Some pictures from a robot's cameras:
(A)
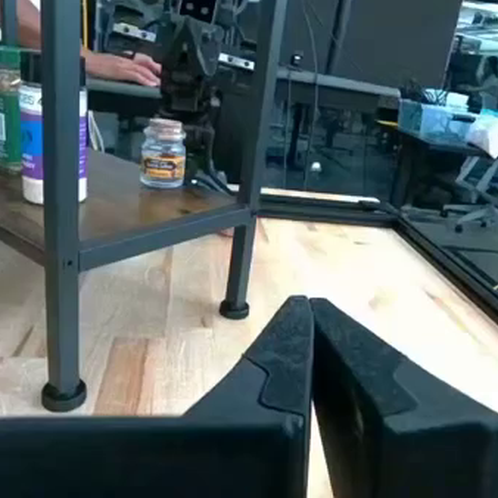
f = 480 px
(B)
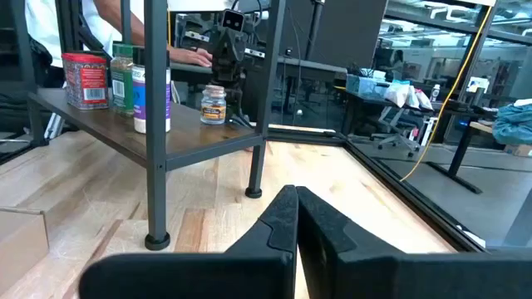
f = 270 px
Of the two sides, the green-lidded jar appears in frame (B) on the left.
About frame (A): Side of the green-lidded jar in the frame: left.
